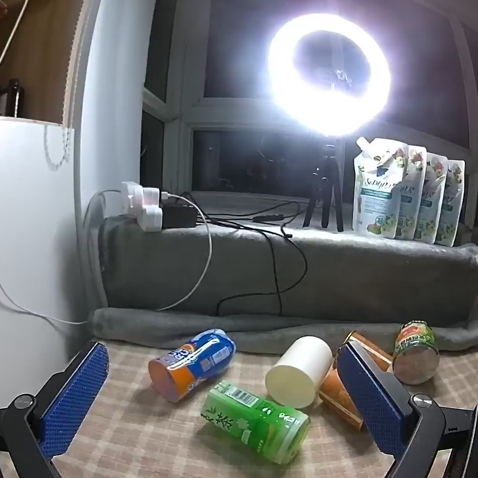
Query: In image pixel coordinates, with x growing rightward, does the green-label cup at (416, 353) have a larger x value than the green cup at (256, 421)?
Result: Yes.
Query: In the camera's image, would moving the blue-orange cup at (191, 364) straight to the right head it toward the green-label cup at (416, 353)?
Result: Yes.
Query: When the blue-orange cup at (191, 364) is pulled away from the white cup at (298, 373), which side of the blue-orange cup at (191, 364) goes first, right or left?
Result: Left.
